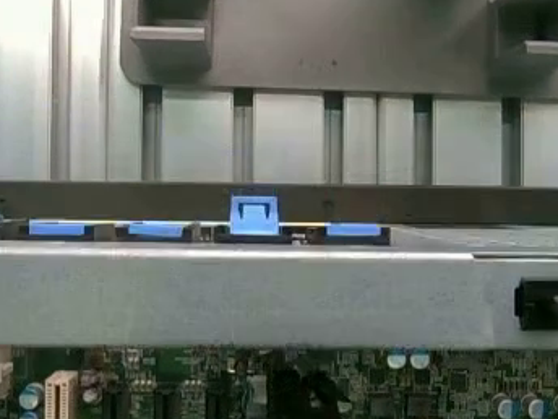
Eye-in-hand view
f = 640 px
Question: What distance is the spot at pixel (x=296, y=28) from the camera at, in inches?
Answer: 10.8

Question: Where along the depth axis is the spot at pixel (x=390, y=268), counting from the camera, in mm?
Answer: 111

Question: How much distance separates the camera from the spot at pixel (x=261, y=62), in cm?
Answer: 27.4

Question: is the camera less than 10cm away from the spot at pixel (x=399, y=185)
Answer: No.

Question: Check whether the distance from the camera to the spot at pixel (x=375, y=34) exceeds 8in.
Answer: Yes.

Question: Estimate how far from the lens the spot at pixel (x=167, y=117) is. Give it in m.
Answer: 0.276

